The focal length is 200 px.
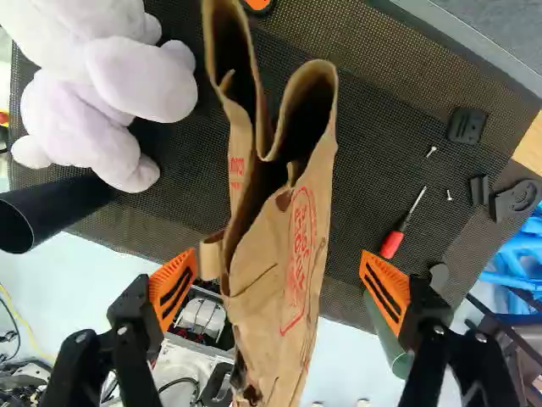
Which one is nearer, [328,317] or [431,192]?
[431,192]

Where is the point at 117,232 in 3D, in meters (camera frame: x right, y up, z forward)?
(-0.359, -0.049, 0.448)

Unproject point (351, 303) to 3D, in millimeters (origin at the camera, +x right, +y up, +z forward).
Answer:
(187, -234, 510)

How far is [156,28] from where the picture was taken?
30.4 cm

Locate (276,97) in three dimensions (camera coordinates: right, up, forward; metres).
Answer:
(-0.003, 0.204, 0.363)

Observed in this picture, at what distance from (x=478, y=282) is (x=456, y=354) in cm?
174.0

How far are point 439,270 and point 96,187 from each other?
755mm

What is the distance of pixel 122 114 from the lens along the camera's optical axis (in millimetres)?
284

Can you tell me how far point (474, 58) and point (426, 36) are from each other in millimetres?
99

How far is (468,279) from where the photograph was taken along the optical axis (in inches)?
19.17

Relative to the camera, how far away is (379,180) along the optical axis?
409mm

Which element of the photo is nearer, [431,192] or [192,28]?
[192,28]

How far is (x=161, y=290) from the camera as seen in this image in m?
0.127

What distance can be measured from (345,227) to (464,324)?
5.483 feet

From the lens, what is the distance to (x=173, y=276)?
0.458 feet

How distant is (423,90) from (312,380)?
6.312 ft

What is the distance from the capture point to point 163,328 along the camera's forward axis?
0.125m

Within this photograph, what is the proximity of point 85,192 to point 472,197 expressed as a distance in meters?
0.757

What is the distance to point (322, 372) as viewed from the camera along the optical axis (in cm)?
152.1

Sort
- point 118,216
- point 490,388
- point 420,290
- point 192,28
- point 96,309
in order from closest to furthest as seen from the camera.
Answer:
point 490,388 < point 420,290 < point 192,28 < point 118,216 < point 96,309

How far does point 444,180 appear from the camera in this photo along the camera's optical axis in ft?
1.339

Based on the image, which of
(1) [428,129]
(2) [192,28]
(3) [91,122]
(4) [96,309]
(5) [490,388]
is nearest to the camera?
(5) [490,388]

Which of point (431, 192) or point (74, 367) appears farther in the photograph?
point (431, 192)
